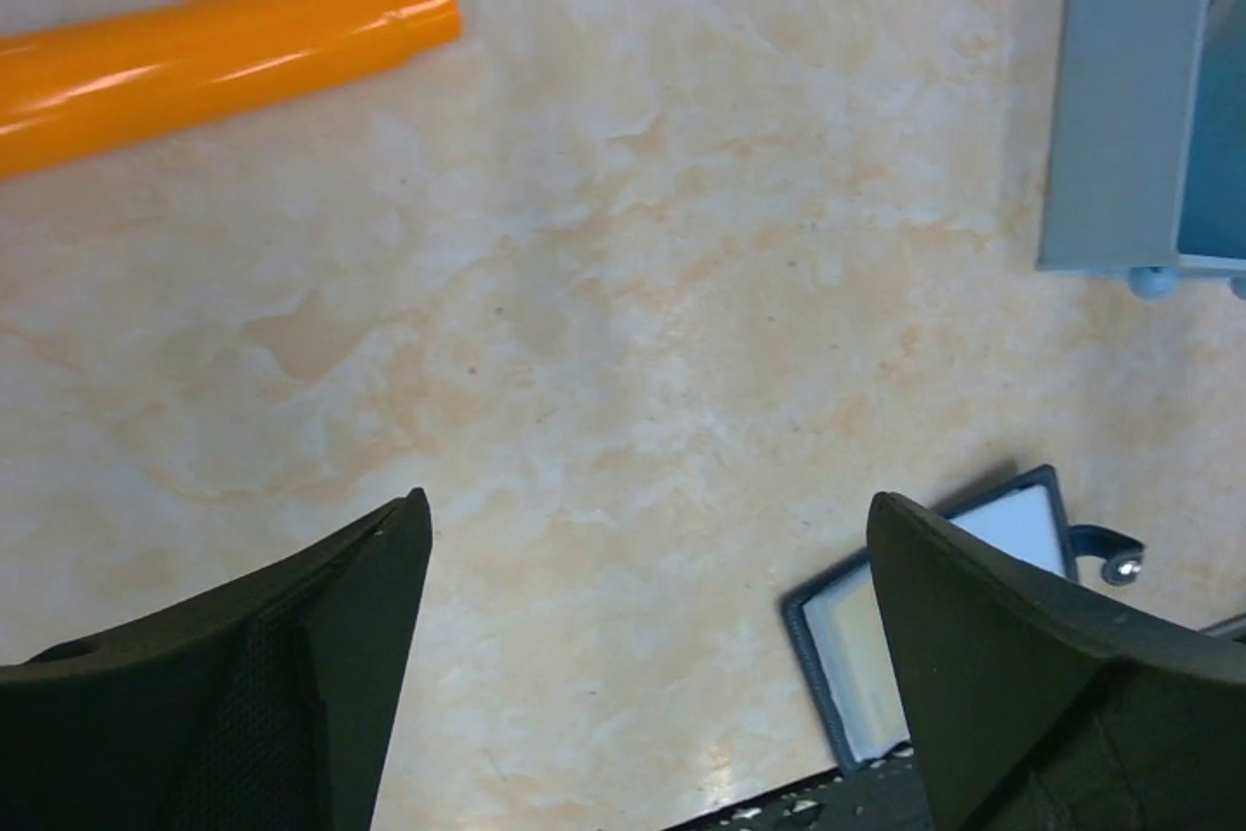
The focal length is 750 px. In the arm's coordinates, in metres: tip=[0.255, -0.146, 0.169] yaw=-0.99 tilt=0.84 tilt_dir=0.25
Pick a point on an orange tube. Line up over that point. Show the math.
Orange tube: at (21, 103)
Going straight down, the gripper lands at: (510, 431)
Gap right in the picture ≈ -0.140 m
Gap up in the picture ≈ 0.099 m
Picture right, in the arm's axes = (cos(yaw), sin(yaw)) = (cos(-0.99), sin(-0.99)) = (0.549, -0.836)
Picture up, in the arm's axes = (-sin(yaw), cos(yaw)) = (0.836, 0.549)
Move = gap right · picture right + gap up · picture up = -0.140 · (0.549, -0.836) + 0.099 · (0.836, 0.549) = (0.006, 0.171) m
Goal = tip + move = (0.255, -0.146) + (0.006, 0.171) = (0.261, 0.025) m
Distance to move = √(0.006² + 0.171²) = 0.171 m
Lined up before moving (within 0.02 m)? 0.171 ≥ 0.02, so no
